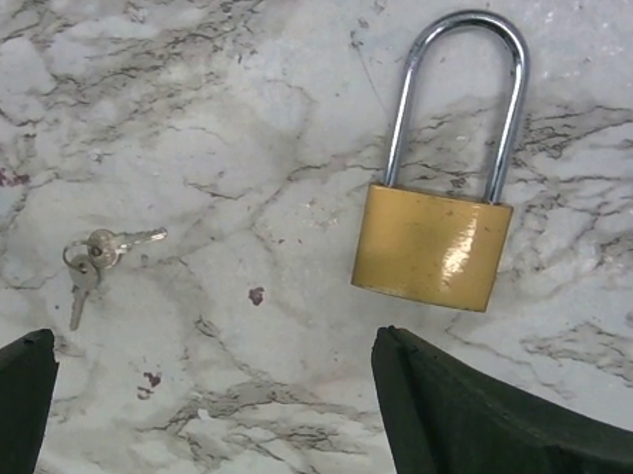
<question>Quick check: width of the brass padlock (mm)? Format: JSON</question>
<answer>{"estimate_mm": 46}</answer>
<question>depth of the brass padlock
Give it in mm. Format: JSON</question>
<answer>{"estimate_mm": 228}</answer>
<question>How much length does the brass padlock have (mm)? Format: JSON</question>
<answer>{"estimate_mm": 114}</answer>
